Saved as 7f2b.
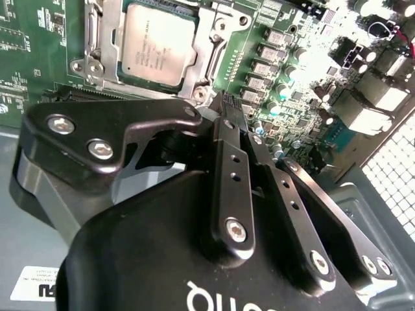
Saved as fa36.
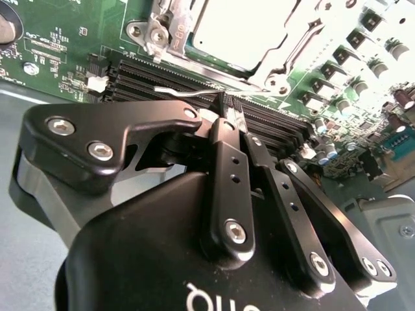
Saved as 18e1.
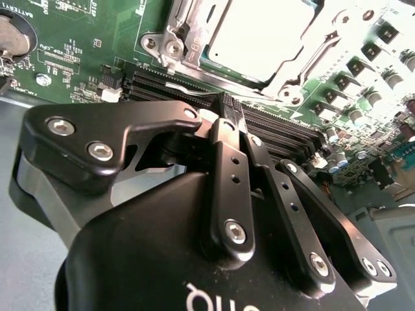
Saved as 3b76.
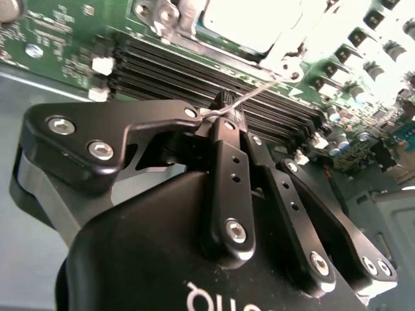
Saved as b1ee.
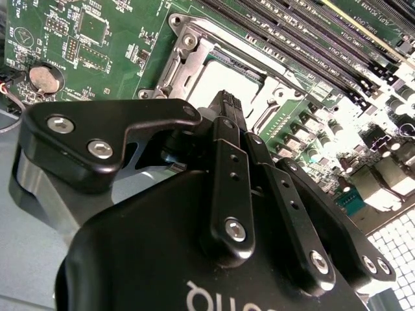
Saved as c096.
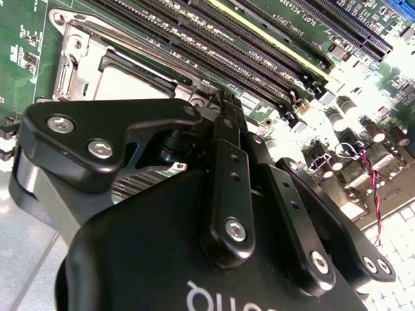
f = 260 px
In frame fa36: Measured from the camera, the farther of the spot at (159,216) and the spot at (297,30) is the spot at (297,30).
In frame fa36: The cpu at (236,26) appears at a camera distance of 13 centimeters.
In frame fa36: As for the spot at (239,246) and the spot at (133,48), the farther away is the spot at (133,48).
